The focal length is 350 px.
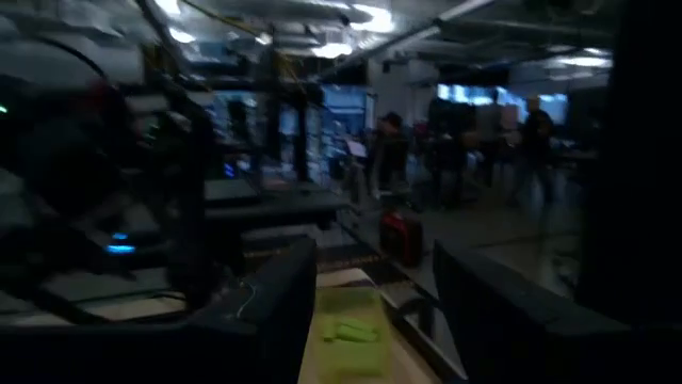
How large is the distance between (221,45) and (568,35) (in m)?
4.86

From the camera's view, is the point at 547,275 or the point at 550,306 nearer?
the point at 550,306

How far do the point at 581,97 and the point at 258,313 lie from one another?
3.25 metres

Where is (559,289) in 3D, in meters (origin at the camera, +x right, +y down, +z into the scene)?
(1.595, 0.713, 2.533)

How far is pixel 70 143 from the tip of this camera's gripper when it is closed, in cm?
31.4

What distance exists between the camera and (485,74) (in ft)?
16.65

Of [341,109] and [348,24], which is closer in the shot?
[348,24]

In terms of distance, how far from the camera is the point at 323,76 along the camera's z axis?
535.0 cm

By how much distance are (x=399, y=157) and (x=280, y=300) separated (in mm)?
4218

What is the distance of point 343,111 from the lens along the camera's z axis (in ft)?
17.27

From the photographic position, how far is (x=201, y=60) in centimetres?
493.0

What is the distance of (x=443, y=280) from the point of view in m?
0.10

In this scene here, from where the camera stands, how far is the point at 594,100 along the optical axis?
2.47 m

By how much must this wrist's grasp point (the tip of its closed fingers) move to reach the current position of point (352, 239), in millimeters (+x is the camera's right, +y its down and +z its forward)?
(74, 454, 3418)

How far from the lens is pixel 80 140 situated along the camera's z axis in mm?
301

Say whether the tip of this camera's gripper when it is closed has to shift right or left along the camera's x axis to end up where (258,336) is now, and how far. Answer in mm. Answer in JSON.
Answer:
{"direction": "left", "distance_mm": 25}

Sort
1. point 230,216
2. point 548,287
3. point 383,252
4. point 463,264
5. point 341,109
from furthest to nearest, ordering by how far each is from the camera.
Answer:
point 341,109 > point 383,252 > point 548,287 > point 230,216 > point 463,264

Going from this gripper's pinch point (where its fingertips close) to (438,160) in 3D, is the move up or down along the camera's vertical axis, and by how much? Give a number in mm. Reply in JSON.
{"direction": "up", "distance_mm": 446}

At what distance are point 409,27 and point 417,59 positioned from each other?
2.212 ft

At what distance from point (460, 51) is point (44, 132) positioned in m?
5.57

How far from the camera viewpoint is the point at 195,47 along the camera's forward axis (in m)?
4.87

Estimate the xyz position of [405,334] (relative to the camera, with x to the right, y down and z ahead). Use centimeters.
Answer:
(11.5, 26.5, 64.6)

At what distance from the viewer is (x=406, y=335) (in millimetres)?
643

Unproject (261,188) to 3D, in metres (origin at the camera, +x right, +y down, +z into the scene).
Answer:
(-0.258, -0.015, 1.084)

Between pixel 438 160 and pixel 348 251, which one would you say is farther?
pixel 438 160

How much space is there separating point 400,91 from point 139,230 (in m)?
4.80

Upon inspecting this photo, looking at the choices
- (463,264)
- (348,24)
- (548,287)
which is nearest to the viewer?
(463,264)
